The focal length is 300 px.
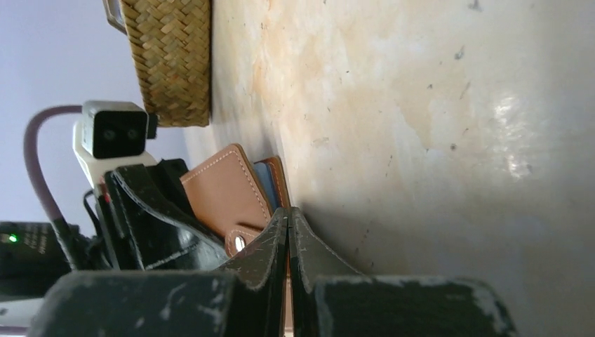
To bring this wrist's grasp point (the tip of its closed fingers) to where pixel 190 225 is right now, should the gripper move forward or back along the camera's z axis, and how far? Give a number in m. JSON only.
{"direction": "forward", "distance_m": 0.044}

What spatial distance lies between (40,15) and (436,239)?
0.828 m

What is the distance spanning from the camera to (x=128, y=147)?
25.0 centimetres

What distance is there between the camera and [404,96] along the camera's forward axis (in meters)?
0.074

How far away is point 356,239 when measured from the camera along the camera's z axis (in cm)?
10.8

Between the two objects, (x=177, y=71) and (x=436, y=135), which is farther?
(x=177, y=71)

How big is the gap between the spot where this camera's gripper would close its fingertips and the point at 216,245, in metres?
0.058

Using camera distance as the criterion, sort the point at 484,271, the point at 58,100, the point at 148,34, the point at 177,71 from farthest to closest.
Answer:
the point at 58,100 > the point at 177,71 > the point at 148,34 > the point at 484,271

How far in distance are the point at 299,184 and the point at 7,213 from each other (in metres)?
0.719

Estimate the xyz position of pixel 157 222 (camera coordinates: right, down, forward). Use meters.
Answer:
(-0.100, 0.037, 0.215)

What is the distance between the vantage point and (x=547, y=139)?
48mm

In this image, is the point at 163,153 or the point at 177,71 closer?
the point at 177,71

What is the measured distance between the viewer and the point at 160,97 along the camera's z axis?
0.261 meters

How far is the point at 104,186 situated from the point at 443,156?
9.18 inches

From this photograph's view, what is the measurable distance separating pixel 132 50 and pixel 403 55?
0.218m

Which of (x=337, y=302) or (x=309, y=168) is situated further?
(x=309, y=168)

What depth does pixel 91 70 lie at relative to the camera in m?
0.634

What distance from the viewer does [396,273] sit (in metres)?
0.090

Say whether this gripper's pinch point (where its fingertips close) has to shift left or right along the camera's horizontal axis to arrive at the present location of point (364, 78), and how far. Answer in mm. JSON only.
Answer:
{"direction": "right", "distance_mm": 23}

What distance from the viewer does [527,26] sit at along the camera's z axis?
0.048 m

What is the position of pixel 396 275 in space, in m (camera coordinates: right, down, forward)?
(0.030, 0.032, 0.091)

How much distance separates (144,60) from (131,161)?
8.4 cm

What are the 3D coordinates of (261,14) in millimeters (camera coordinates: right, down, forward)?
(-18, -78, 150)

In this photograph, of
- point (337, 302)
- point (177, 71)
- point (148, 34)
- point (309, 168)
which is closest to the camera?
point (337, 302)

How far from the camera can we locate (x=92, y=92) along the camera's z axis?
0.636 meters

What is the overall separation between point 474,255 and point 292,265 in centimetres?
4.3

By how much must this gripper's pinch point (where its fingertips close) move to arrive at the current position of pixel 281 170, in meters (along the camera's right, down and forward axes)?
(-0.005, -0.021, 0.012)
